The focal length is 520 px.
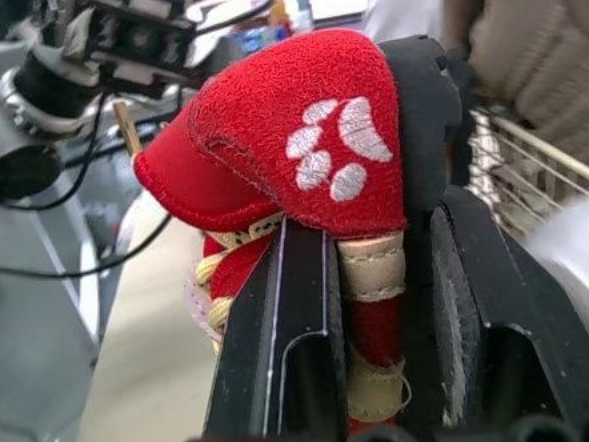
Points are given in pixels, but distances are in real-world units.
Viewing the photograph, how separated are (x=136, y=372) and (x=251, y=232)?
0.349 meters

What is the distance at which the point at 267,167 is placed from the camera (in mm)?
80

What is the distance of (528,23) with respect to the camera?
0.187 meters

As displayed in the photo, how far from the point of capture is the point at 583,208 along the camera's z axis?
0.262 ft

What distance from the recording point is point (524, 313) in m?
0.063

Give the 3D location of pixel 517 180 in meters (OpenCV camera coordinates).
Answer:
(0.105, -0.019, 0.236)

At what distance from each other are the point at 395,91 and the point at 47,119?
1.305 feet

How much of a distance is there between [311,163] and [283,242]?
0.013 m

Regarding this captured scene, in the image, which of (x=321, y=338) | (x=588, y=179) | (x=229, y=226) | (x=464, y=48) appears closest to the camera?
(x=321, y=338)

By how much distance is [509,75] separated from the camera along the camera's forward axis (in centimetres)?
20.0

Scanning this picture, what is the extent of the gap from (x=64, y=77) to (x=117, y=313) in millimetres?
201

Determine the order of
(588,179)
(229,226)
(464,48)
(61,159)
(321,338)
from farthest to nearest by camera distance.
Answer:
(61,159)
(464,48)
(588,179)
(229,226)
(321,338)

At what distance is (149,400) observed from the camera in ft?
1.259

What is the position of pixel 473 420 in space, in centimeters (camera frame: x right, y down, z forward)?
(2.4, 2.6, 6.8)

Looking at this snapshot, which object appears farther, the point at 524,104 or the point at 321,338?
the point at 524,104

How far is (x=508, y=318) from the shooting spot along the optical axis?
6.2cm

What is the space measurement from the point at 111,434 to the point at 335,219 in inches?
13.49

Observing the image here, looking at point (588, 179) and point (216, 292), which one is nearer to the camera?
point (216, 292)

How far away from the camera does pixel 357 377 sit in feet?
0.287

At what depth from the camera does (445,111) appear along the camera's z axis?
87mm

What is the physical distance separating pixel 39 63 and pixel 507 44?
0.336 meters

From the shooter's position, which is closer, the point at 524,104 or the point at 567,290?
the point at 567,290

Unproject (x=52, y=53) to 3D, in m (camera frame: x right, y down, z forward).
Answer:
(-0.173, -0.120, 0.377)
